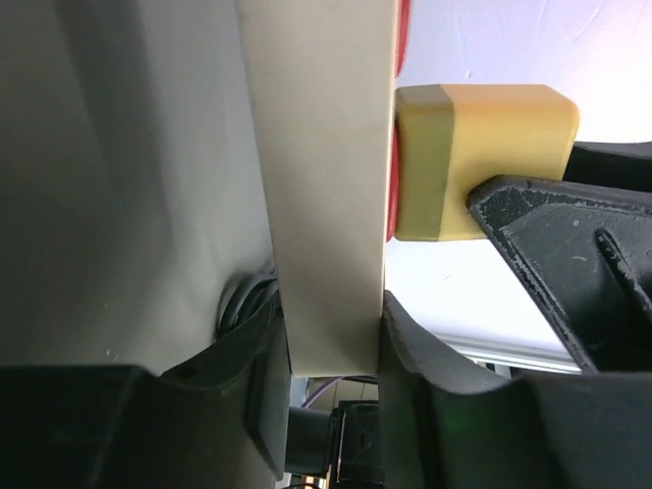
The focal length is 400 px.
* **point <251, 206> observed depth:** 24.2 cm
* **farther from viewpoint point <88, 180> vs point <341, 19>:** point <88, 180>
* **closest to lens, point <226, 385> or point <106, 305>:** point <226, 385>
